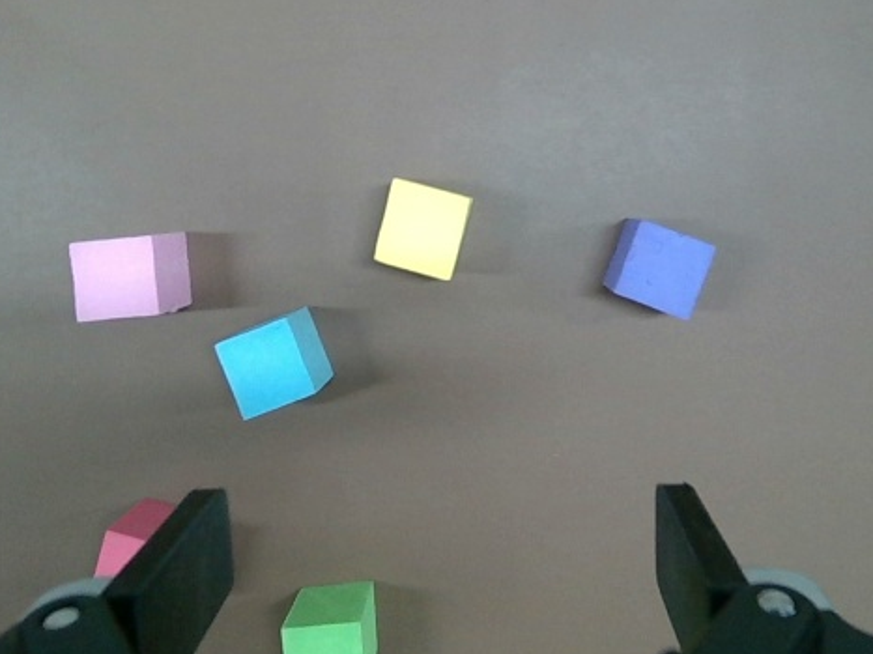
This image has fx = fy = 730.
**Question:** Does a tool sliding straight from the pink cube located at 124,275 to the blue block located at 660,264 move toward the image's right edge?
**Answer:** Yes

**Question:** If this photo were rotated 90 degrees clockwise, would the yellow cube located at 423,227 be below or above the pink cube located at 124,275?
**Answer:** Below

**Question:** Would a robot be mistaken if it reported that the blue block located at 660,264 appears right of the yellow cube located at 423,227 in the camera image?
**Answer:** No

